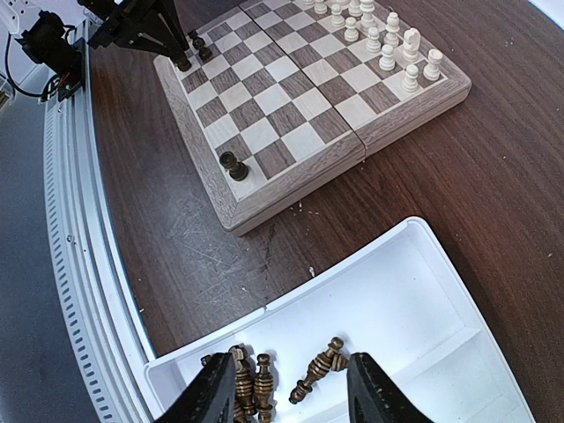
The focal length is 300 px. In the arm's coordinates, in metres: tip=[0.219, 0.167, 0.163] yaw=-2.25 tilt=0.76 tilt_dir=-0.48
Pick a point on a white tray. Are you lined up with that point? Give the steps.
White tray: at (398, 303)
Going straight down, the gripper lands at: (326, 333)
Offset right in the picture ≈ 0.061 m
Offset up in the picture ≈ 0.021 m
Picture right, in the arm's axes = (cos(yaw), sin(yaw)) = (cos(-2.25), sin(-2.25)) = (-0.628, -0.778)
Picture up, in the arm's axes = (-sin(yaw), cos(yaw)) = (0.778, -0.628)
Move = offset right * picture right + offset up * picture up = 0.061 * (-0.628, -0.778) + 0.021 * (0.778, -0.628) = (-0.022, -0.061) m
Goal = tip + move = (0.219, 0.167) + (-0.022, -0.061) = (0.197, 0.106) m
Distance to move = sqrt((-0.022)^2 + (-0.061)^2) = 0.065 m
Lined up (within 0.02 m)? 0.065 >= 0.02, so no
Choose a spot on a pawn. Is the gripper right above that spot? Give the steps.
Pawn: at (351, 34)
Going straight down, the gripper lands at: (326, 333)
Offset right in the picture ≈ 0.052 m
Offset up in the picture ≈ 0.292 m
Picture right, in the arm's axes = (cos(yaw), sin(yaw)) = (cos(-2.25), sin(-2.25)) = (-0.628, -0.778)
Picture up, in the arm's axes = (-sin(yaw), cos(yaw)) = (0.778, -0.628)
Move = offset right * picture right + offset up * picture up = 0.052 * (-0.628, -0.778) + 0.292 * (0.778, -0.628) = (0.195, -0.224) m
Goal = tip + move = (0.219, 0.167) + (0.195, -0.224) = (0.414, -0.057) m
Distance to move = sqrt(0.195^2 + (-0.224)^2) = 0.297 m
Lined up (within 0.02 m)? 0.297 >= 0.02, so no
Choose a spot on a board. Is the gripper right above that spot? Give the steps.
Board: at (296, 99)
Going straight down, the gripper lands at: (326, 333)
Offset right in the picture ≈ -0.014 m
Offset up in the picture ≈ 0.215 m
Picture right, in the arm's axes = (cos(yaw), sin(yaw)) = (cos(-2.25), sin(-2.25)) = (-0.628, -0.778)
Picture up, in the arm's axes = (-sin(yaw), cos(yaw)) = (0.778, -0.628)
Move = offset right * picture right + offset up * picture up = -0.014 * (-0.628, -0.778) + 0.215 * (0.778, -0.628) = (0.176, -0.124) m
Goal = tip + move = (0.219, 0.167) + (0.176, -0.124) = (0.395, 0.043) m
Distance to move = sqrt(0.176^2 + (-0.124)^2) = 0.215 m
Lined up (within 0.02 m)? 0.215 >= 0.02, so no
